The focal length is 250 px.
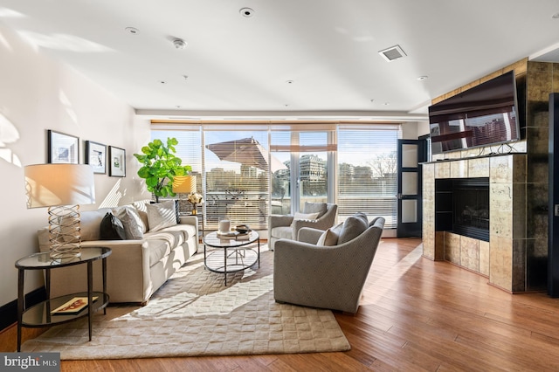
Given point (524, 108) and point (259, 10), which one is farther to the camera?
point (524, 108)

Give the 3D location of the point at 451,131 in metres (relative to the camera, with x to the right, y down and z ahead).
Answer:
(2.50, -0.79, 3.69)

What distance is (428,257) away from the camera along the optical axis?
160 inches

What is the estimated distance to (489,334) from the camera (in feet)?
6.66

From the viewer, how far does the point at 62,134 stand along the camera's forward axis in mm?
2889

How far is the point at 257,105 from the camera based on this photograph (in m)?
4.44

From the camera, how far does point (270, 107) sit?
15.1 ft

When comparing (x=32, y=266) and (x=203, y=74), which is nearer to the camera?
(x=32, y=266)

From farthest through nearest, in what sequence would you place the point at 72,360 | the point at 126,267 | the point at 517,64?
the point at 517,64 → the point at 126,267 → the point at 72,360

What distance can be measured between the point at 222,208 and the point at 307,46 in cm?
378

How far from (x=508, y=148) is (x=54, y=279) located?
5.06 m

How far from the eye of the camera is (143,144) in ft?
16.6

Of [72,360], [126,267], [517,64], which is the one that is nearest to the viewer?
[72,360]

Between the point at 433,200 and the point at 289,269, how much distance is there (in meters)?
2.84

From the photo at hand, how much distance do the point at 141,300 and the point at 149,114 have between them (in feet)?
11.2

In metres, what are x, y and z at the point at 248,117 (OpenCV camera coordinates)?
(-0.59, -1.30, 4.82)

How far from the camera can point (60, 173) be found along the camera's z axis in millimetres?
1867

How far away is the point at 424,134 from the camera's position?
211 inches

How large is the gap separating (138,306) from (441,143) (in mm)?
4500

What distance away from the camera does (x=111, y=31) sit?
7.41 ft

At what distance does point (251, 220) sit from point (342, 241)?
336 centimetres

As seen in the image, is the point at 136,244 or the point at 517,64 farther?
the point at 517,64

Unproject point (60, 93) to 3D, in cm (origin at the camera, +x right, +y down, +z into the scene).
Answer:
(-249, -106, 288)
